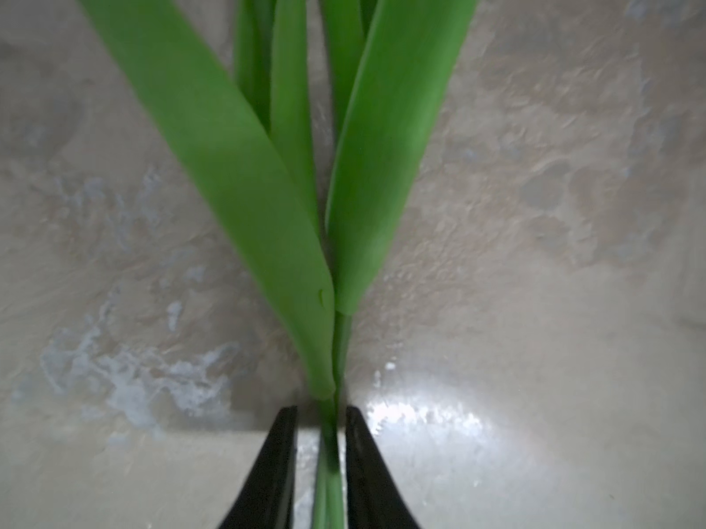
How far is the point at (150, 439) from where the picture was taken?
about 93 millimeters
What's the spatial distance between the point at (176, 149) and the point at (150, 439)?
about 88 millimeters
Guess how far the point at (176, 149) is from the lens.
about 75 millimeters
